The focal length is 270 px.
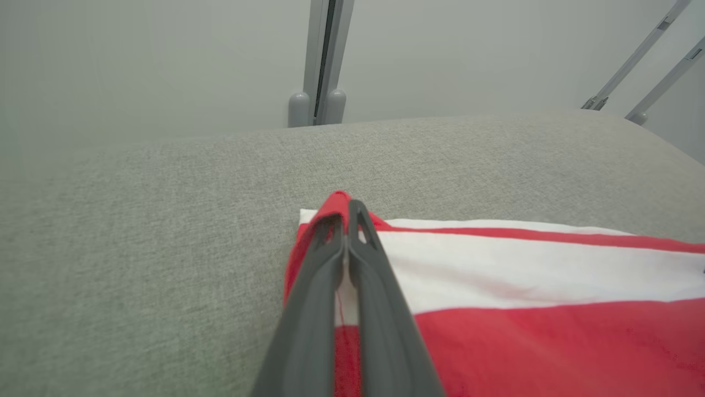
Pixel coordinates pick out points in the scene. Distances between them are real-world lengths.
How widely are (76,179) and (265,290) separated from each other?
0.432ft

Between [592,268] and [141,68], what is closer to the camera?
[592,268]

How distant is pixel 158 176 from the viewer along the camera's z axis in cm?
15.7

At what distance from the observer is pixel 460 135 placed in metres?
0.26

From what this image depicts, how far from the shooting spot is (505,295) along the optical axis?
0.13 meters

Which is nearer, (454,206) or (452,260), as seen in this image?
(452,260)

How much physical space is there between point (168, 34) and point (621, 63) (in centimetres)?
120.9

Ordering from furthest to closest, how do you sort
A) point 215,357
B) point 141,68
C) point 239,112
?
point 239,112 → point 141,68 → point 215,357

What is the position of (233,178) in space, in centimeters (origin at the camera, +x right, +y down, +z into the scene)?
(-7.3, -0.7, 16.3)

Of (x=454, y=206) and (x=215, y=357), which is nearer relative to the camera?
(x=215, y=357)

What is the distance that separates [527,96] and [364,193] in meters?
0.81

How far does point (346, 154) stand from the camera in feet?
0.66

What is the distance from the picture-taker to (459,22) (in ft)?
1.66

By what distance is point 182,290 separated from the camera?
0.11 m

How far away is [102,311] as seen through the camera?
101 mm

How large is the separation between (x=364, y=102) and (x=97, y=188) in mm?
489

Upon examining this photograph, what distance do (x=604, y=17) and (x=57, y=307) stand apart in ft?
3.40

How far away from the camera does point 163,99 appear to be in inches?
15.38

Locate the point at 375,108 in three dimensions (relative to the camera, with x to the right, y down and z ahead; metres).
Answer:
(0.052, -0.179, 0.587)

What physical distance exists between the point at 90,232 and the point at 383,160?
0.17m

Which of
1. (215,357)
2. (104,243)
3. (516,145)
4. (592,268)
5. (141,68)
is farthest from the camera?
(141,68)

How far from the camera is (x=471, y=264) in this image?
0.444 feet

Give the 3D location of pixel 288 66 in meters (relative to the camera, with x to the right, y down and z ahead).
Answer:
(-0.104, -0.200, 0.435)
